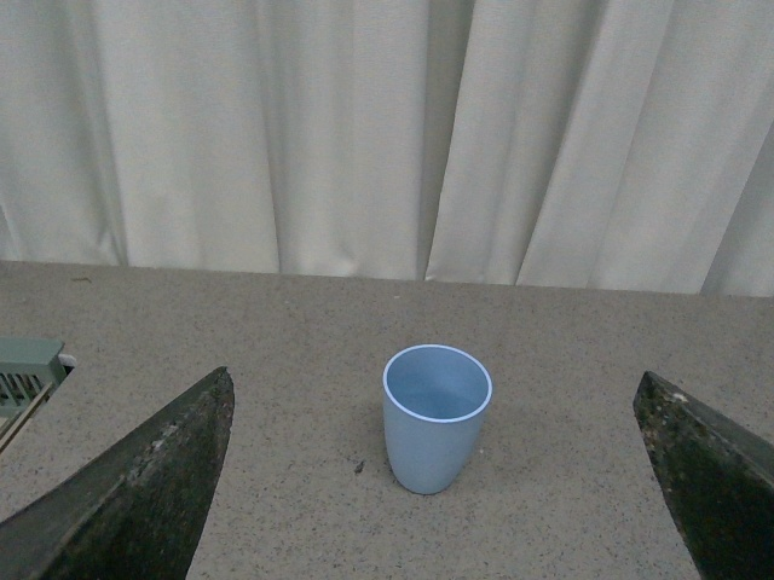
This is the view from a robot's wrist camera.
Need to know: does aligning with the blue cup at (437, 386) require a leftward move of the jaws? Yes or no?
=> No.
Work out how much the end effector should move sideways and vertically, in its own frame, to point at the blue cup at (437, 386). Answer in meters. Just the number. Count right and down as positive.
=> [0.033, 0.194]
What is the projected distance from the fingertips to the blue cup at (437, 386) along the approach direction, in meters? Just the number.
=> 0.231
